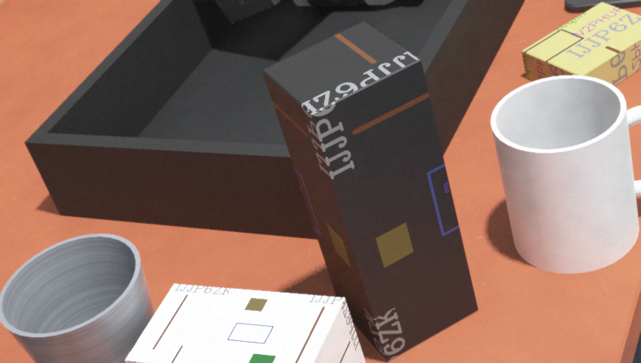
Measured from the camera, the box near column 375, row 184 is sixty-two centimetres away.
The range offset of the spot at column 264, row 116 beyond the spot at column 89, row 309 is twenty-two centimetres.
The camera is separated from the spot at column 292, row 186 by seventy-eight centimetres.
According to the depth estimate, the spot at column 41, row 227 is ninety-one centimetres from the camera.
